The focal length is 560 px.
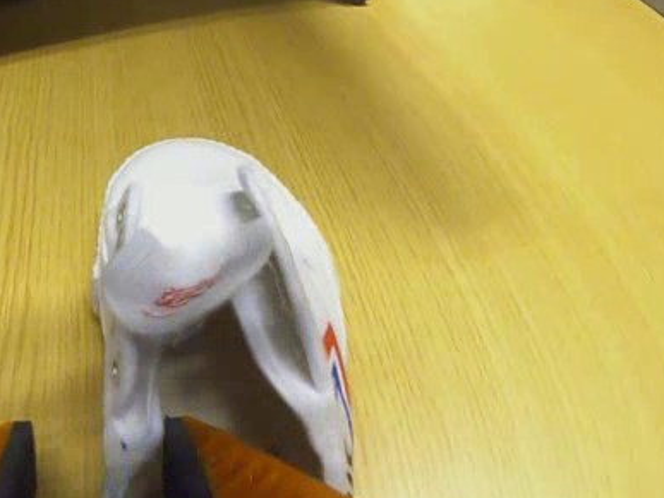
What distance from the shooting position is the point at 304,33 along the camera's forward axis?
13.91 inches

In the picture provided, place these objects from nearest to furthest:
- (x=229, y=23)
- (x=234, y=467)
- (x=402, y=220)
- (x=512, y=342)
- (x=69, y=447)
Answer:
(x=234, y=467)
(x=69, y=447)
(x=512, y=342)
(x=402, y=220)
(x=229, y=23)

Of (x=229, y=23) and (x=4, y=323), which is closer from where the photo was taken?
(x=4, y=323)

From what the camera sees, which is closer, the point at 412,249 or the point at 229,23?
the point at 412,249

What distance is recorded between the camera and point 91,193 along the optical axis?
0.257 meters

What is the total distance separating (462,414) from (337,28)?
0.939 feet

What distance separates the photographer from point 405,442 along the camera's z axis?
20.4cm

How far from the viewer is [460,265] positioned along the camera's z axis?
253 mm

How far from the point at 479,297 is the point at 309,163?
0.366ft

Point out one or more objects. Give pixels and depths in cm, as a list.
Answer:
- wooden floor (524, 122): 31.6 cm

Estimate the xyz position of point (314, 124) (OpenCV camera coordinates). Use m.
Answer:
(-0.007, -0.075, 0.295)

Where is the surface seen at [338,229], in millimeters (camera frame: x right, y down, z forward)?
(3, -10, 256)

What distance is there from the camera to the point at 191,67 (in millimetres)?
319

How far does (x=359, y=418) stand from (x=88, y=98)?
9.97 inches

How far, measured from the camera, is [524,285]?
0.250m

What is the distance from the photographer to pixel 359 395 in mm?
212

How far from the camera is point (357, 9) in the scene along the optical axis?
38.0 cm

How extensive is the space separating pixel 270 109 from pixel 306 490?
0.773 ft
